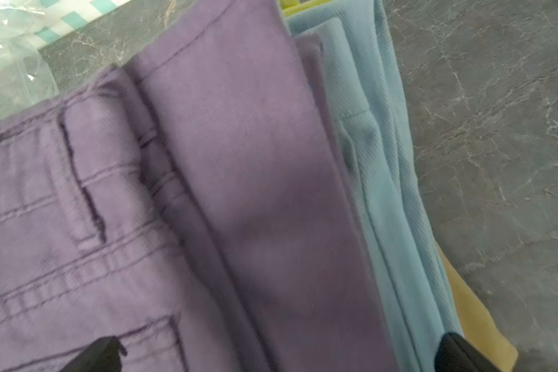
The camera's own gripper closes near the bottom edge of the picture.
the purple trousers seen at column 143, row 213 sideways correction: 5.1 cm to the left
Fingers up or down in cam image for the purple trousers: up
the purple trousers axial distance ahead of gripper: 4.2 cm
